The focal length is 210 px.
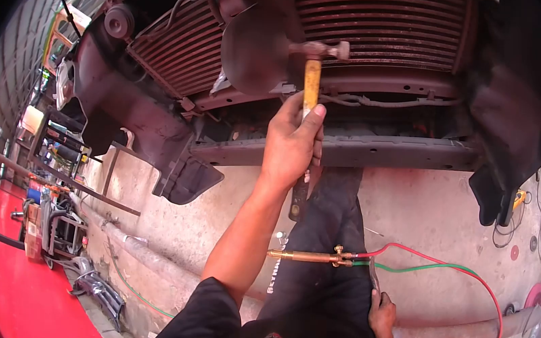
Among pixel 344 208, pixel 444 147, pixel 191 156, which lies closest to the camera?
pixel 444 147

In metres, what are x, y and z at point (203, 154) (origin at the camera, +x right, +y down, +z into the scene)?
(-0.191, -0.045, 0.573)

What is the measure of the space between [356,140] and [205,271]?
14.91 inches

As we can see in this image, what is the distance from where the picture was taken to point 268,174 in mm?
266

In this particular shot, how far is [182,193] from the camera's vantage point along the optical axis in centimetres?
56.7

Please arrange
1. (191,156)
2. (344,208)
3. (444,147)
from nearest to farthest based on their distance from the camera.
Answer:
(444,147) → (191,156) → (344,208)

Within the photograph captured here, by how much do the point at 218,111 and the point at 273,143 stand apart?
1.509ft

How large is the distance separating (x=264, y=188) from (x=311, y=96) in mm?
141

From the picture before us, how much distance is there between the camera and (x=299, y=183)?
1.039ft

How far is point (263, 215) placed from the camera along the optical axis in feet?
0.923

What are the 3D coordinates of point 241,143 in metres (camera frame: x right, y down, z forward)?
(-0.070, -0.063, 0.503)

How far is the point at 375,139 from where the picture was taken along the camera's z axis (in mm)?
374

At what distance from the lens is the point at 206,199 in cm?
125.4

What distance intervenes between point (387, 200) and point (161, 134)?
3.009ft

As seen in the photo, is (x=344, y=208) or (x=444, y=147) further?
(x=344, y=208)

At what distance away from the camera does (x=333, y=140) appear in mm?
409

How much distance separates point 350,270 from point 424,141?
40.3 cm

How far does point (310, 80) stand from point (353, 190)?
57.4cm

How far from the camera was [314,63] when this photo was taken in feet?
0.819

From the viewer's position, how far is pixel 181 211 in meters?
1.313

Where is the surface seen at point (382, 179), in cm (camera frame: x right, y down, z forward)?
(53.3, 4.0, 88.3)

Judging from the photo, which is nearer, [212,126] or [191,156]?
[191,156]
